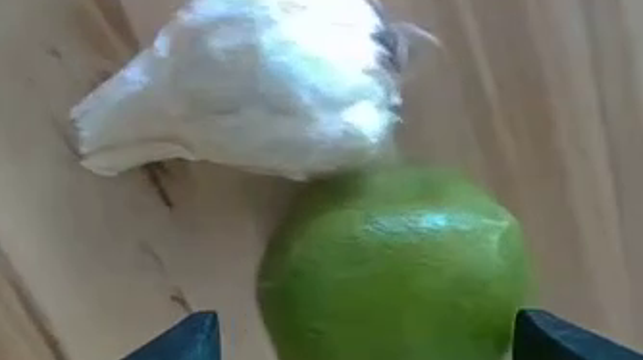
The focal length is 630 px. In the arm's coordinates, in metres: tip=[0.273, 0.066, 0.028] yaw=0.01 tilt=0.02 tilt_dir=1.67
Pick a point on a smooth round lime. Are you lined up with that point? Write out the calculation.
Smooth round lime: at (395, 285)
Going straight down, the gripper lands at: (380, 337)
Error right in the image ≈ 0.003 m
Error up in the image ≈ 0.011 m
Image right, in the arm's axes = (cos(yaw), sin(yaw)) = (cos(0.01), sin(0.01)) = (1.000, 0.010)
Image up, in the arm's axes = (-sin(yaw), cos(yaw)) = (-0.010, 1.000)
Move = error right × image right + error up × image up = 0.003 × (1.000, 0.010) + 0.011 × (-0.010, 1.000) = (0.003, 0.011) m
Goal = tip + move = (0.273, 0.066) + (0.003, 0.011) = (0.276, 0.077) m
Length of the move = √(0.003² + 0.011²) = 0.011 m
Lined up (within 0.02 m)? 0.011 < 0.02, so yes
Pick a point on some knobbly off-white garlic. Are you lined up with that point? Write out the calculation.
Knobbly off-white garlic: at (241, 68)
Going straight down, the gripper lands at: (380, 337)
Error right in the image ≈ -0.022 m
Error up in the image ≈ 0.046 m
Image right, in the arm's axes = (cos(yaw), sin(yaw)) = (cos(0.01), sin(0.01)) = (1.000, 0.010)
Image up, in the arm's axes = (-sin(yaw), cos(yaw)) = (-0.010, 1.000)
Move = error right × image right + error up × image up = -0.022 × (1.000, 0.010) + 0.046 × (-0.010, 1.000) = (-0.022, 0.046) m
Goal = tip + move = (0.273, 0.066) + (-0.022, 0.046) = (0.251, 0.112) m
Length of the move = √((-0.022)² + 0.046²) = 0.051 m
Lined up (within 0.02 m)? 0.051 ≥ 0.02, so no
